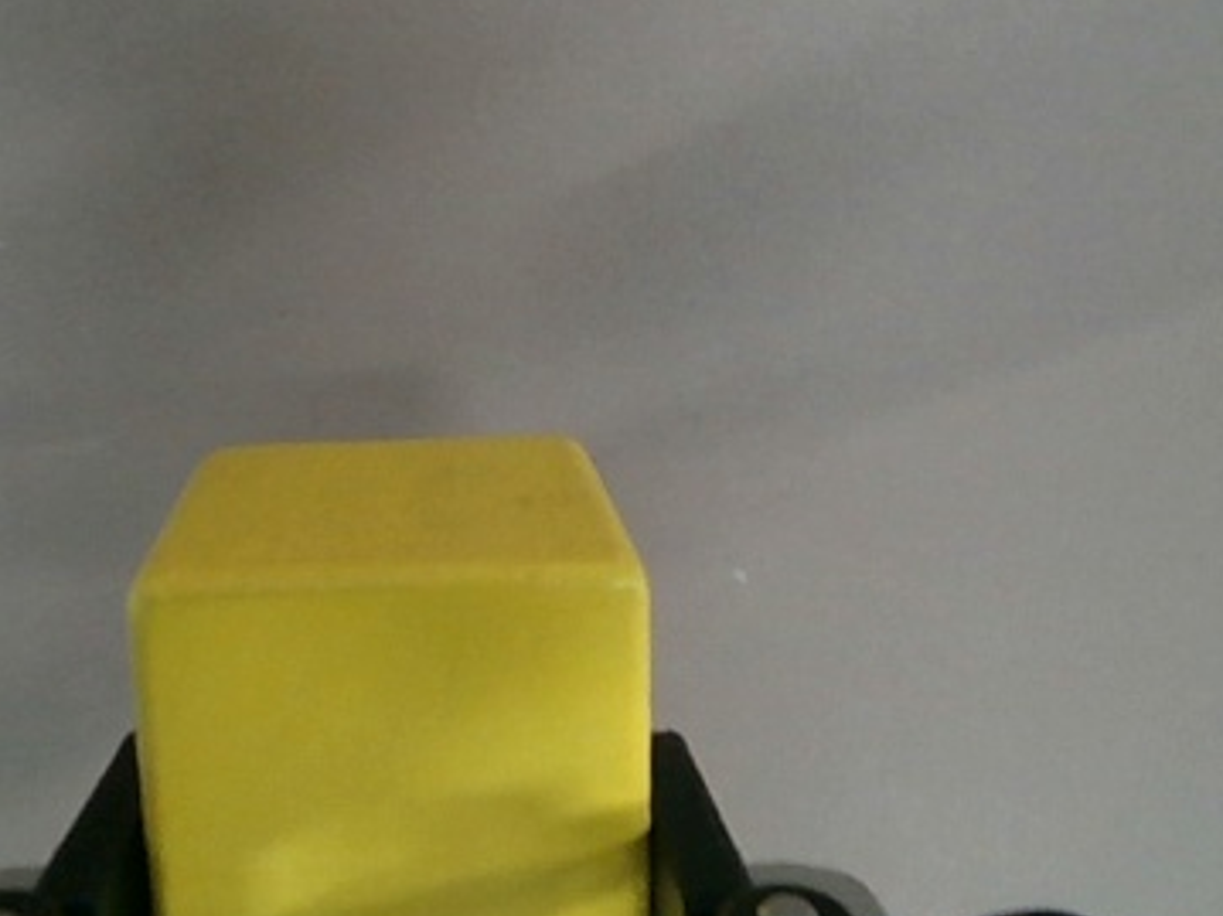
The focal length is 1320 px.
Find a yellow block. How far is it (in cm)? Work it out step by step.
Location: (386, 631)
Edges: (142, 748), (649, 727)
Size in the image = sqrt((649 - 142)^2 + (748 - 727)^2) = 507 px
True size: about 4.9 cm
Distance = focal length * true size / size in the image = 1320 * 4.9 / 507 = 12.8 cm
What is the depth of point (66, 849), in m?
0.130
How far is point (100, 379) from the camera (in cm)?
22.6
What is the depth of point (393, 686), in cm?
12.6
